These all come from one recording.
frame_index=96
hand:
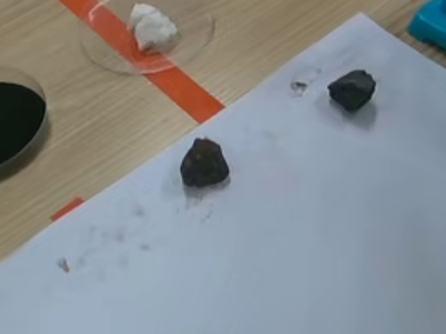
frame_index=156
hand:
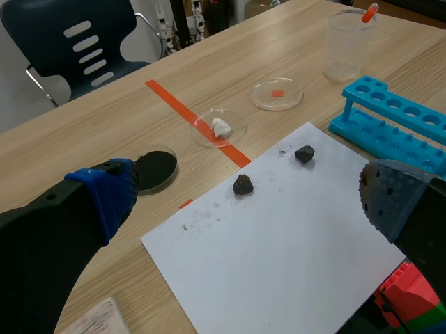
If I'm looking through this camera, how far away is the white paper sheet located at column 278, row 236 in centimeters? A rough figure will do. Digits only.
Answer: 32
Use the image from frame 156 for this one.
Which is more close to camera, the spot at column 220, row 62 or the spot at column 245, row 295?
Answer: spot at column 245, row 295
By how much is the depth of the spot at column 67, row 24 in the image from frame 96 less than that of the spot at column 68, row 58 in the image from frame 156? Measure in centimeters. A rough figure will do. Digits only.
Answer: 58
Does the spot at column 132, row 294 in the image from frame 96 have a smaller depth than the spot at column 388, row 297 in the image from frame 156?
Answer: No.
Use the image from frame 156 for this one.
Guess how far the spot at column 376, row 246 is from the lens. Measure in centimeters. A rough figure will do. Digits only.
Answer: 29
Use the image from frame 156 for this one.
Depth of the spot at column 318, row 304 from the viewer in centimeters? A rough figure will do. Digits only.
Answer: 27
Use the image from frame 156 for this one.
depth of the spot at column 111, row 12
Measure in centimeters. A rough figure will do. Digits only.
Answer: 107
